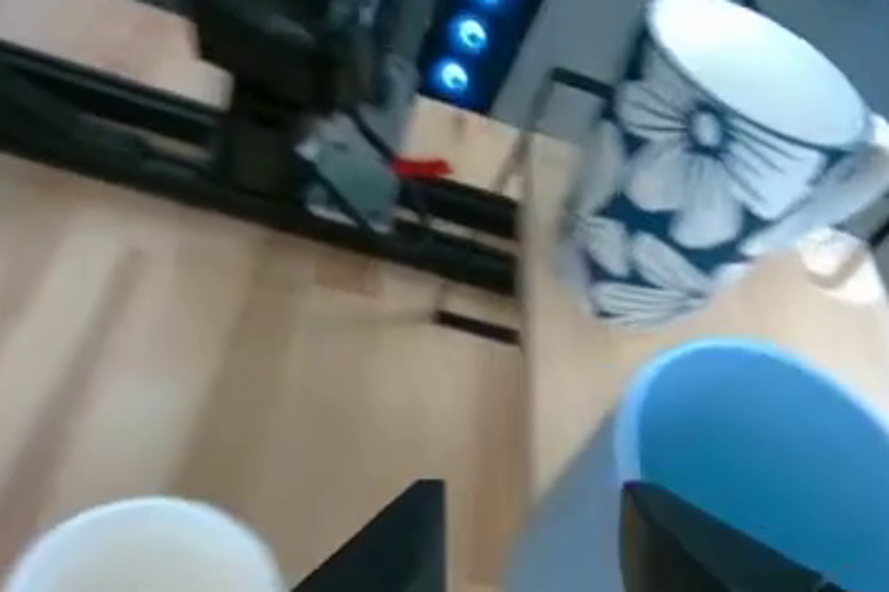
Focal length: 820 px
- If a printed copy of the photo were rotated by 180 degrees twice, where would the flowered mug be, right or left?
- right
- Which way should the flowered mug slide to reach the farther side edge of the photo, right or left?
- left
- If the camera had to dodge the light blue cup, which way should it dodge, right or left?
- left
